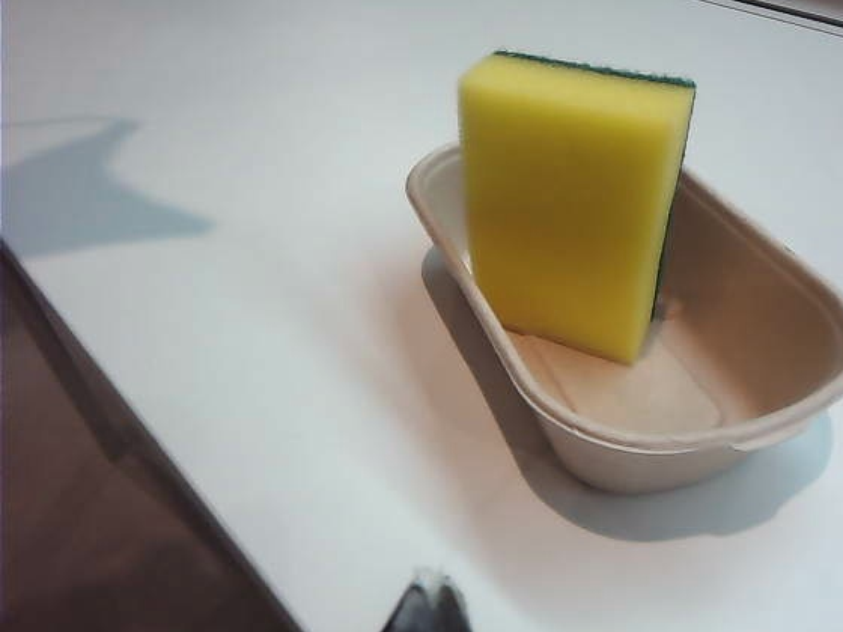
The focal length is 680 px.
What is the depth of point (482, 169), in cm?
23.1
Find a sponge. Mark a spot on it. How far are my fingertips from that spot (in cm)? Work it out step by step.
Where the fingertips would meet: pixel (426, 598), depth ≈ 9.6 cm
Sponge: pixel (574, 146), depth ≈ 21.0 cm
Ahead = object depth - fingertip depth = 21.0 - 9.6 = 11.4 cm
Right of the fingertips ≈ 3.5 cm
Down from the fingertips ≈ -9.4 cm
Straight-line distance = √(ahead² + right² + down²) = √(11.4² + 3.5² + (-9.4)²) = 15.2 cm
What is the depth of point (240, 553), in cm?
21.1
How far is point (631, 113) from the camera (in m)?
0.20
